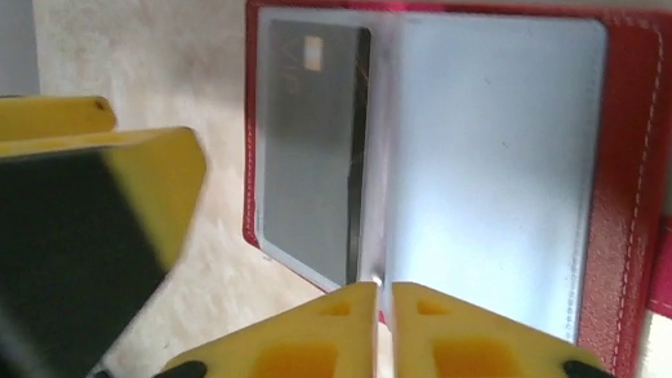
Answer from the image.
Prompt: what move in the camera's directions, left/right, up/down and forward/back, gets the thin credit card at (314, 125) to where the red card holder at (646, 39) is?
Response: 7.7 centimetres right, then 1.9 centimetres up, then 7.4 centimetres back.

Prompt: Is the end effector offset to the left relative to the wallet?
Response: Yes.

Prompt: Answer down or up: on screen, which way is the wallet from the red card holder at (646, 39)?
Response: Down.

